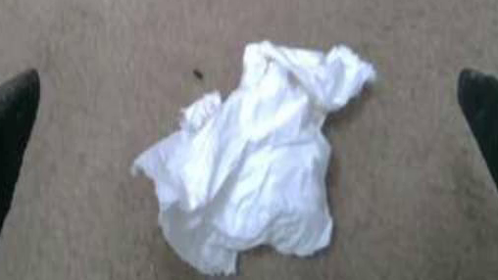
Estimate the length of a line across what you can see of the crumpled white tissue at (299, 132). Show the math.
Actual size ≈ 8.3 cm
Endpoints: (177, 255), (369, 64)
Size in the image = √((369 - 177)² + (255 - 64)²) = 271 px
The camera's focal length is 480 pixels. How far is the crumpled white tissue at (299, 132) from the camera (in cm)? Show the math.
Depth = focal length × actual size / size in the image = 480 × 8.3 / 271 = 14.7 cm
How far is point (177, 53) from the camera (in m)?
0.181
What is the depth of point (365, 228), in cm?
16.0
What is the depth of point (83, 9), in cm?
18.7
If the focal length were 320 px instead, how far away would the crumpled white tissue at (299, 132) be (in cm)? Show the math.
Depth = focal length × actual size / size in the image = 320 × 8.3 / 271 = 9.8 cm
